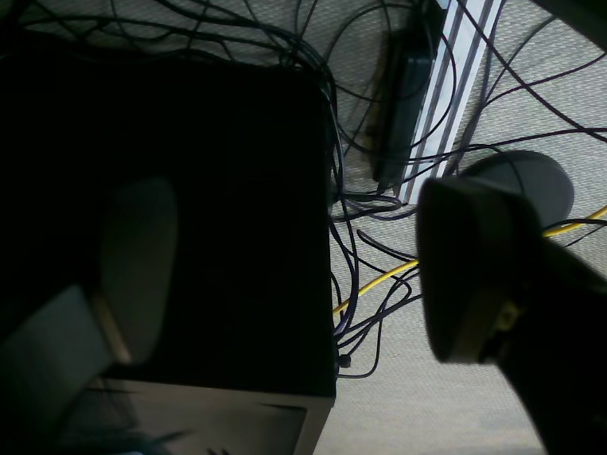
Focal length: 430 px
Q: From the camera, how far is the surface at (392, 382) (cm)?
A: 109.6
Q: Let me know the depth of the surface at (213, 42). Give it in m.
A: 0.600
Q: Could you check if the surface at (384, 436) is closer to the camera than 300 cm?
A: Yes
